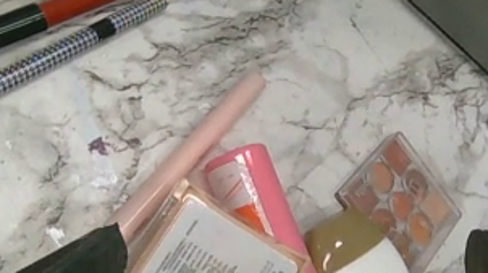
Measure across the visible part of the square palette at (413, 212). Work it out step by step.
Physical span ~ 7.1 cm
Opposite edges: (363, 160), (442, 241)
Span in pixels = sqrt((442 - 363)**2 + (241 - 160)**2) = 113 px
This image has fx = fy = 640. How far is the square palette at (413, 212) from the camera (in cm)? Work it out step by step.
Depth = focal length * physical span / span in pixels = 640 * 7.1 / 113 = 40.2 cm
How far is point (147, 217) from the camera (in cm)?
29.1
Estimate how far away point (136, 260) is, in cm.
27.5
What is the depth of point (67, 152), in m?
0.287
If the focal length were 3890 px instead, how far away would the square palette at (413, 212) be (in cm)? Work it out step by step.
Depth = focal length * physical span / span in pixels = 3890 * 7.1 / 113 = 244.4 cm
